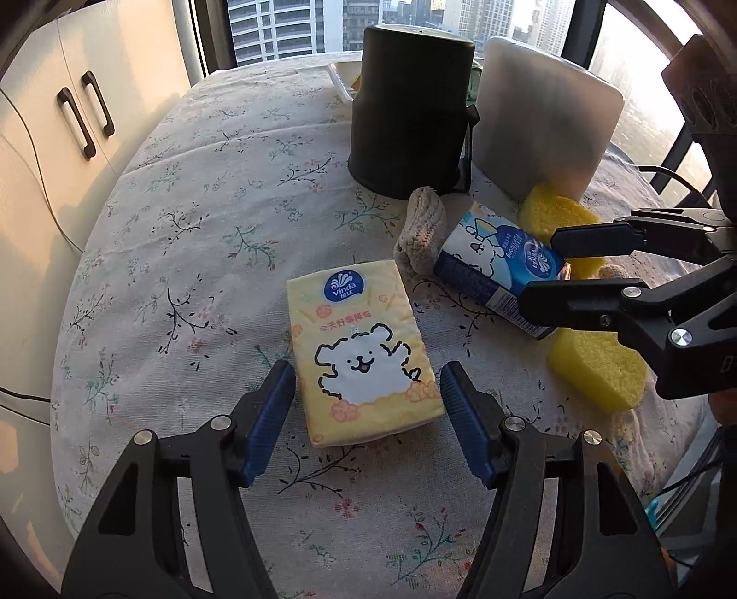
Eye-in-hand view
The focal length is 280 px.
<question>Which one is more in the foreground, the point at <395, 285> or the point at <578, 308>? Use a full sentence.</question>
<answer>Out of the point at <395, 285> and the point at <578, 308>, closest to the camera is the point at <578, 308>.</answer>
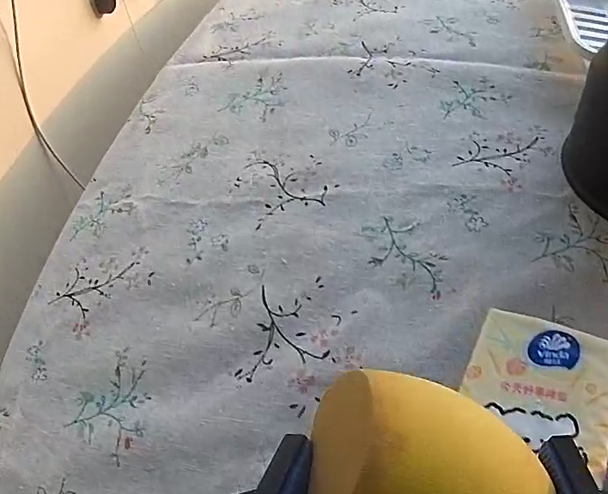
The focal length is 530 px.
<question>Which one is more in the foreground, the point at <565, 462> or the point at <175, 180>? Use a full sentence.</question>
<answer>Out of the point at <565, 462> and the point at <175, 180>, closest to the camera is the point at <565, 462>.</answer>
